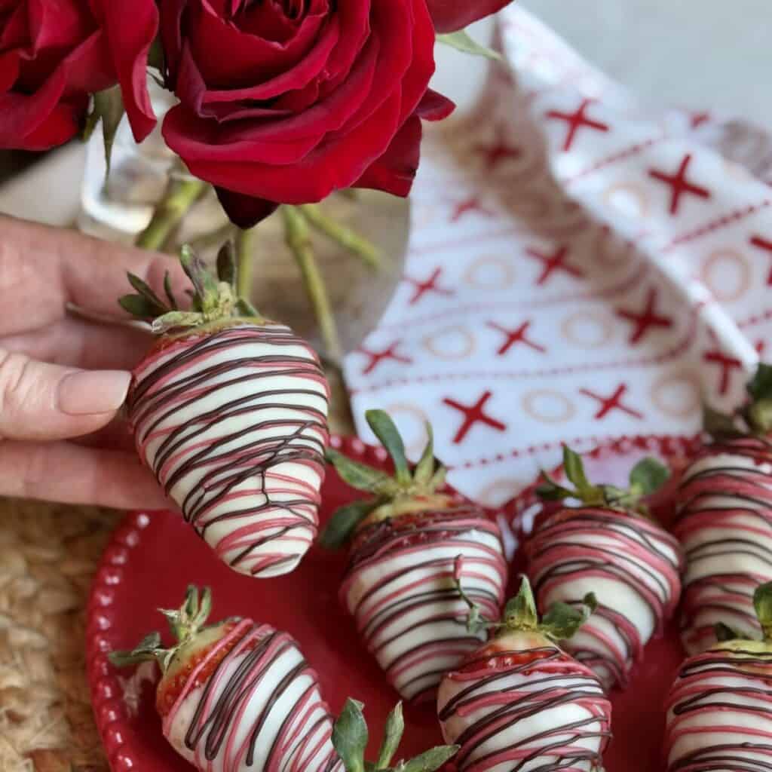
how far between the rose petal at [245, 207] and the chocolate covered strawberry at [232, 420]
1.7 inches
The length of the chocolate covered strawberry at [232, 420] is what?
2.8 inches
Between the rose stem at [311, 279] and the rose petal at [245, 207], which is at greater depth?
the rose stem
